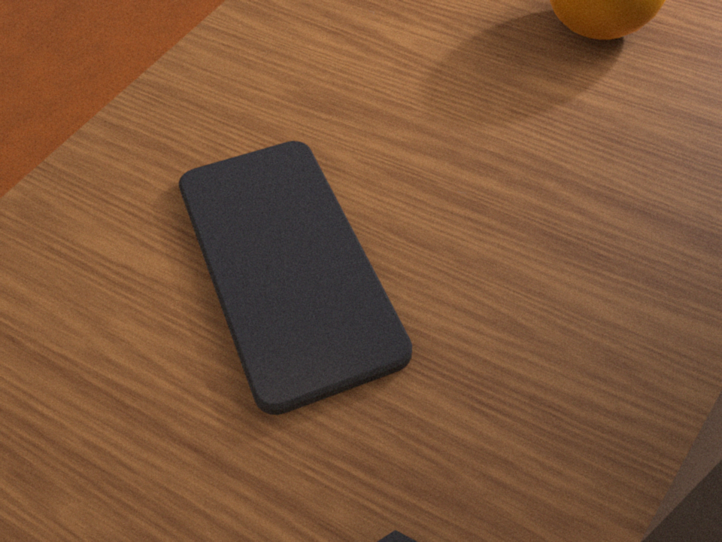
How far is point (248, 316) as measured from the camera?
0.34m

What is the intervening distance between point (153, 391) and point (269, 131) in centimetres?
17.1

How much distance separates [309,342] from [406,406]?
0.05 metres

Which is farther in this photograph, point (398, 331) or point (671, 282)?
point (671, 282)

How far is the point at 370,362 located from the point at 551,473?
0.290 ft

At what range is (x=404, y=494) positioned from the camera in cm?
29.7

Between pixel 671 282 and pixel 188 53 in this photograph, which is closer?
pixel 671 282

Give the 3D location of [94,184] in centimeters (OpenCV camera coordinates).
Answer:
(-14.5, -4.7, 40.2)

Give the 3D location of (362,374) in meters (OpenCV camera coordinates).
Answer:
(0.000, 0.045, 0.321)

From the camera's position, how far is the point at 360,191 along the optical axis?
1.300 ft

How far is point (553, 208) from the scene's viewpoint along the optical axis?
0.39 m

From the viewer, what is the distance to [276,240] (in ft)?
1.20

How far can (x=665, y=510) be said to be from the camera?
0.879 feet

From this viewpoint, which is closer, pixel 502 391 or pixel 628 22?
pixel 502 391

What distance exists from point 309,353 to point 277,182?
0.11 metres

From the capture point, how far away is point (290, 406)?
1.033 ft

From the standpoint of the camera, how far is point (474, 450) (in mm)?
308
